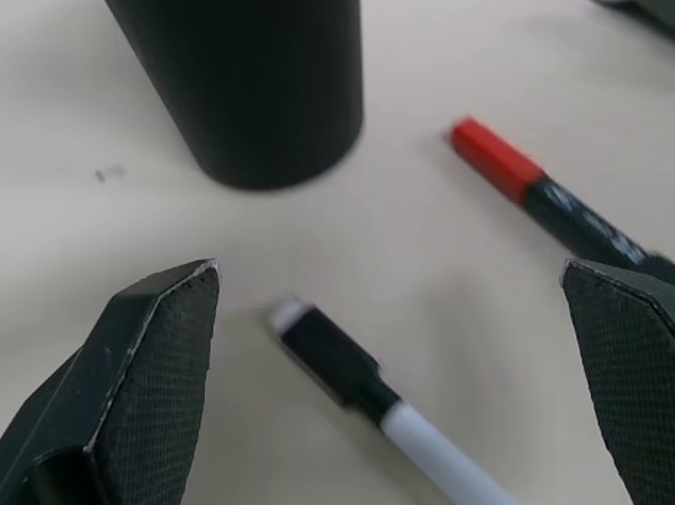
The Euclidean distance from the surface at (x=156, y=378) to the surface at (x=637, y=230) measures 131 millimetres.
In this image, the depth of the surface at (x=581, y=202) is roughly 151 millimetres.
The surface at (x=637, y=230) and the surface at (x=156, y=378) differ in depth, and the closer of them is the surface at (x=156, y=378).
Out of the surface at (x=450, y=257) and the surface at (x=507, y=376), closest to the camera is the surface at (x=507, y=376).
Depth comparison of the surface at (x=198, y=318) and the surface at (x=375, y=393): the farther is the surface at (x=375, y=393).
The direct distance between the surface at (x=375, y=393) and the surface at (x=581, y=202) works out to 75 millimetres.
